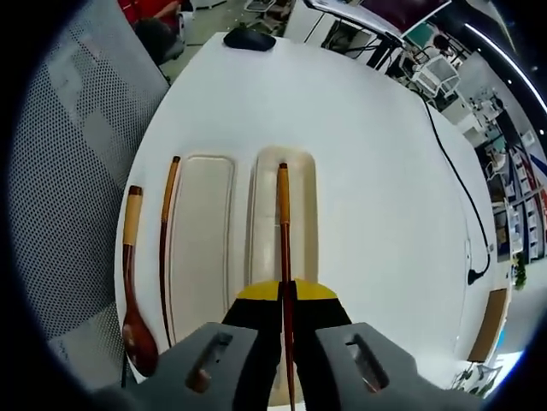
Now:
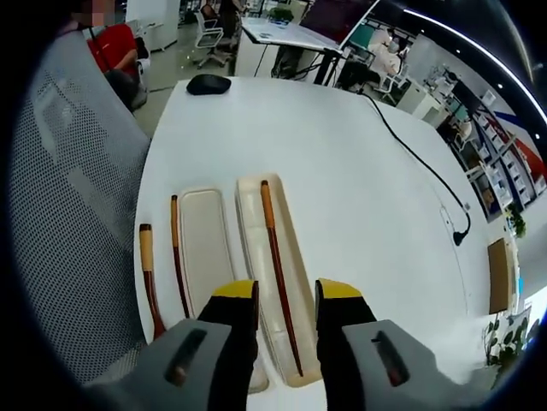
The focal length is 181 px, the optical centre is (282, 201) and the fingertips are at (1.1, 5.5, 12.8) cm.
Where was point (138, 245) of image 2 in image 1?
[123, 211]
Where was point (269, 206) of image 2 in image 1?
[286, 196]
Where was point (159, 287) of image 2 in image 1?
[138, 264]
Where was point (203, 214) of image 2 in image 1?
[207, 186]
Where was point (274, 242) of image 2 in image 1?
[286, 242]
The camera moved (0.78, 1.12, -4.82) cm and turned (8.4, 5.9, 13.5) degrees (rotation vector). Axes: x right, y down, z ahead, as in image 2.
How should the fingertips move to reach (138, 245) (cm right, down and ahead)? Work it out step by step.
Same point in image 1: (123, 211)
Lens distortion: too large to triangulate
Estimated depth ≈ 15.6 cm
Right of the camera ≈ -16.7 cm
Down from the camera ≈ 5.0 cm
From the fingertips = (right, down, depth) - fingertips = (-16.7, 5.0, 15.6) - (1.1, 5.5, 12.8) = (-17.8, -0.5, 2.8) cm
Would closing now pinch that exact spot? no
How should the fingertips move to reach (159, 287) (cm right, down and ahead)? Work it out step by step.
Same point in image 1: (138, 264)
Lens distortion: too large to triangulate
Estimated depth ≈ 14.2 cm
Right of the camera ≈ -12.9 cm
Down from the camera ≈ 9.0 cm
From the fingertips = (right, down, depth) - fingertips = (-12.9, 9.0, 14.2) - (1.1, 5.5, 12.8) = (-14.0, 3.5, 1.4) cm
Would closing now pinch that exact spot? no
